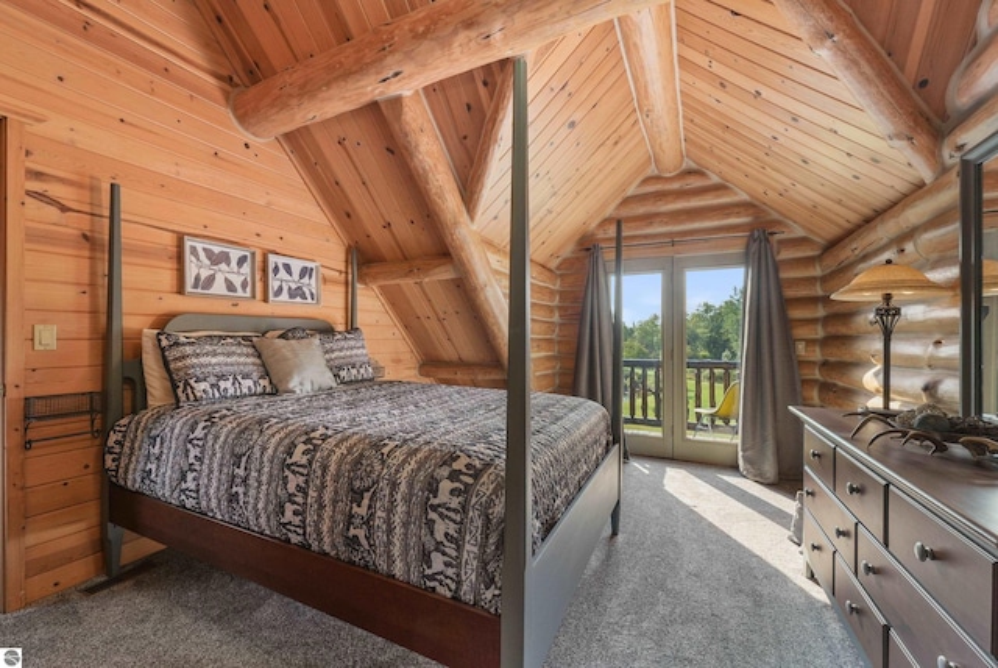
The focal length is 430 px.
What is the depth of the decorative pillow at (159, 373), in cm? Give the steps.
Edge pixels: (151, 328), (160, 407)
True size ≈ 39.5 cm
Size in pixels = √((160 - 151)² + (407 - 328)²) = 80 px
Depth = focal length · true size / size in pixels = 430 · 39.5 / 80 = 212.3 cm
